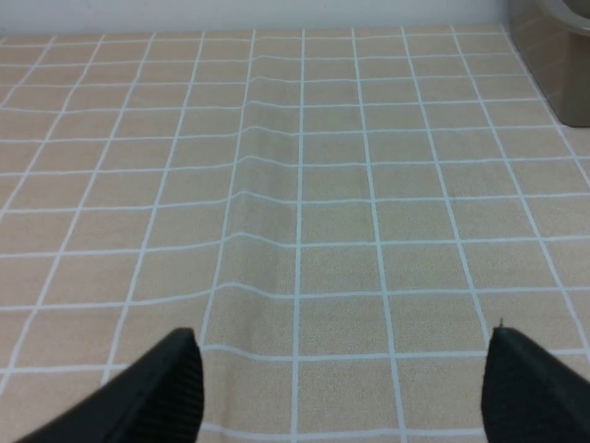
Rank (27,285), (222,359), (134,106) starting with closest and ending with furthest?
(222,359)
(27,285)
(134,106)

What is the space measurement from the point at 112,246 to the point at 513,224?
240mm

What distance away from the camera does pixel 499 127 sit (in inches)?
15.95

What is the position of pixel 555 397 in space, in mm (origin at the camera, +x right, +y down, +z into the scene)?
(41, 27, 84)

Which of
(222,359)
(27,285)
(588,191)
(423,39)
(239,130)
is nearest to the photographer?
(222,359)

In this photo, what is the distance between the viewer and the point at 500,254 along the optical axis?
31.2cm

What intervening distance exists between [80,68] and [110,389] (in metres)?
0.465

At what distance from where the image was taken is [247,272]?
311 mm

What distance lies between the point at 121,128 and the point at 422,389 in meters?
0.295

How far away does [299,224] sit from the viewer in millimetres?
340

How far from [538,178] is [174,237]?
9.34 inches

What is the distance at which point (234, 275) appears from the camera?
1.015ft

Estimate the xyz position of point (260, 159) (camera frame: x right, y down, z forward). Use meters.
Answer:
(-0.024, -0.043, 0.388)

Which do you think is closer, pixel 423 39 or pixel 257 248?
pixel 257 248

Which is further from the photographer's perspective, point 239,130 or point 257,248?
point 239,130

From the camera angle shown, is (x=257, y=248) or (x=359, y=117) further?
(x=359, y=117)

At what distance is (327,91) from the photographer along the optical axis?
45.5 cm

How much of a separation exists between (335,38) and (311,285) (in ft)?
0.998

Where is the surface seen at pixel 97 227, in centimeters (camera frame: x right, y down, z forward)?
(-12.0, 0.4, 34.7)

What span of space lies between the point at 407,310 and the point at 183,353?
20.0 centimetres

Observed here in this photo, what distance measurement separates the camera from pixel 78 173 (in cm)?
38.8

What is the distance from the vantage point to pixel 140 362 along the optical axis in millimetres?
100

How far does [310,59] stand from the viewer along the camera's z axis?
19.49 inches
